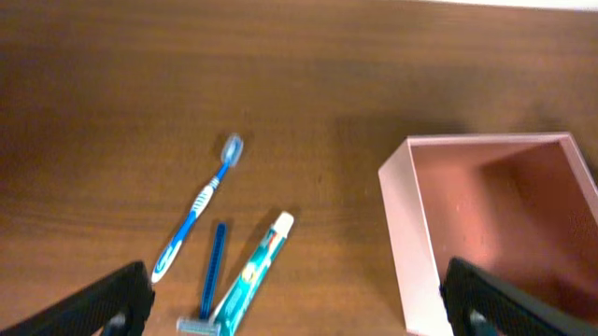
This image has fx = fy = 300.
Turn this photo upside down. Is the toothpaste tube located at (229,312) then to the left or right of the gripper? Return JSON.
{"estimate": "right"}
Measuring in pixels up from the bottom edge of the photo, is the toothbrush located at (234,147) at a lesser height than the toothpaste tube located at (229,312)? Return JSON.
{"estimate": "no"}
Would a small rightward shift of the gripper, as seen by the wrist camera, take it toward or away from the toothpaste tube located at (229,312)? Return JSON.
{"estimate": "away from"}
